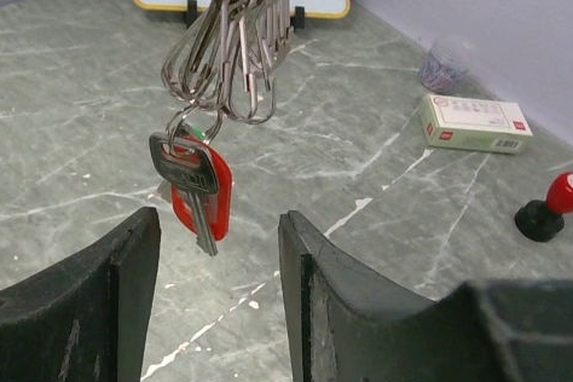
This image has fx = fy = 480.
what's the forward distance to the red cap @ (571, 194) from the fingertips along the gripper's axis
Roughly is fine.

0.17 meters

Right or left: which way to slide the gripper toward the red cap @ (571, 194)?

right

